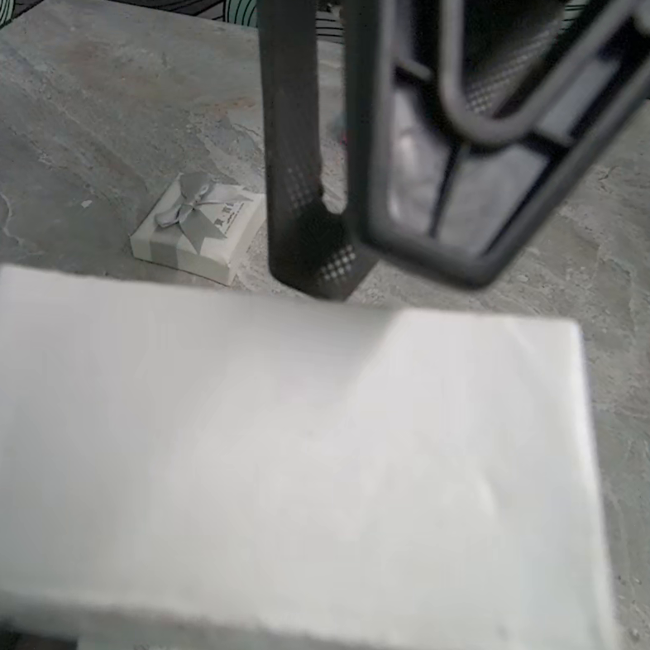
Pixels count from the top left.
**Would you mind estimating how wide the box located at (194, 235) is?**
74 mm

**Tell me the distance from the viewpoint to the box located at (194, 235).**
384 mm

